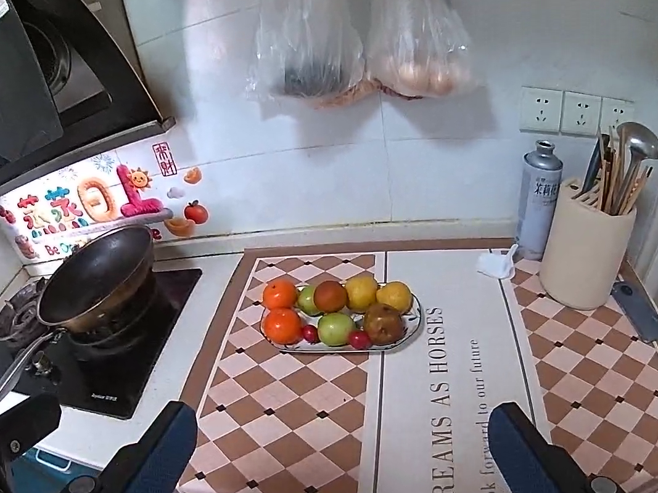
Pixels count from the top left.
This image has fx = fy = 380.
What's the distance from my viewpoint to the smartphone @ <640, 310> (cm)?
57.1 cm
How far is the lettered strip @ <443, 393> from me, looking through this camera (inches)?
21.3 in
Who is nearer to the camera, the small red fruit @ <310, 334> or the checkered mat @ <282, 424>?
The checkered mat
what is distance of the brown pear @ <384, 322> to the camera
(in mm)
576 mm
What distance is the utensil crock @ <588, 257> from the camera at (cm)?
54.1 cm
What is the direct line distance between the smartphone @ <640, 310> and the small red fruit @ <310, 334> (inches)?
25.0 in
